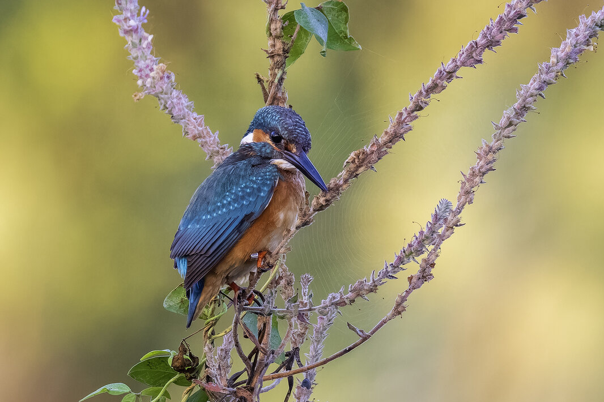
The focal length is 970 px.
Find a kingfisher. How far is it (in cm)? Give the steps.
Position in the image: (244, 207)
Endpoints: (187, 325), (299, 115)
Span in the image = sqrt((299 - 187)^2 + (325 - 115)^2) = 238 px
True span ≈ 13.2 cm
Depth = focal length * true span / span in the image = 970 * 13.2 / 238 = 53.8 cm
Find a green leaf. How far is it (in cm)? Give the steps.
Position in the image: (156, 373)
Endpoints: (131, 368), (190, 383)
Span in the image = sqrt((190 - 131)^2 + (383 - 368)^2) = 61 px
True span ≈ 3.0 cm
Depth = focal length * true span / span in the image = 970 * 3.0 / 61 = 47.7 cm
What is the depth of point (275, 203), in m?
0.544
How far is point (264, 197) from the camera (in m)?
0.537
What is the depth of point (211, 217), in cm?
53.9
